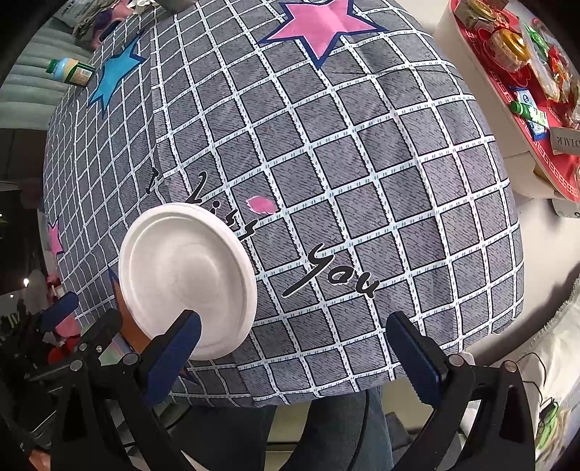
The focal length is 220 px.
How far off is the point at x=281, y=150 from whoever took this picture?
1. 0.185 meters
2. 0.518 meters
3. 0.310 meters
1. 0.185 meters

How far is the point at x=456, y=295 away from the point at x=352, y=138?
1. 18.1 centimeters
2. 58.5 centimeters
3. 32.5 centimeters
1. 18.1 centimeters

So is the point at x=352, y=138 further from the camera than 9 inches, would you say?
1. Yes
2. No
2. No

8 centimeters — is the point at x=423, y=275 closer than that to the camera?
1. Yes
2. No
2. No

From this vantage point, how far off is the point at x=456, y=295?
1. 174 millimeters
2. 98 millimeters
1. 174 millimeters

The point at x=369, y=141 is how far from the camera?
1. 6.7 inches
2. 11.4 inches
1. 6.7 inches

